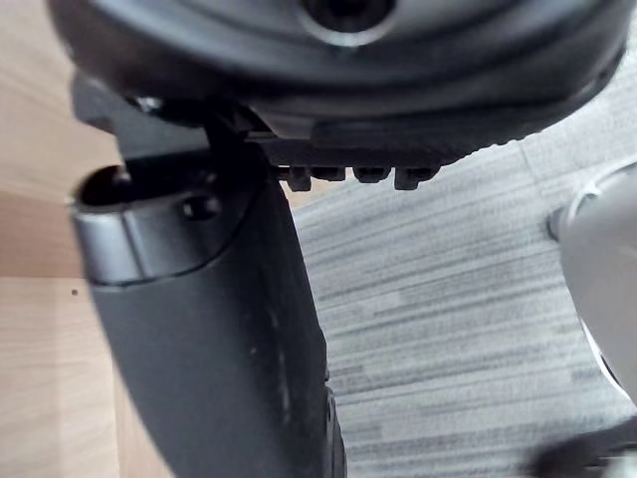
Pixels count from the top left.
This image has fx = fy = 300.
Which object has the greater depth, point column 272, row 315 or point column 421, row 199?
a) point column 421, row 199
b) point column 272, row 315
a)
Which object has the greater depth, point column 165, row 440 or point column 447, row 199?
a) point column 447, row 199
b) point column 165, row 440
a)
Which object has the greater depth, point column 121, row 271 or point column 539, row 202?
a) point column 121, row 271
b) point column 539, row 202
b)
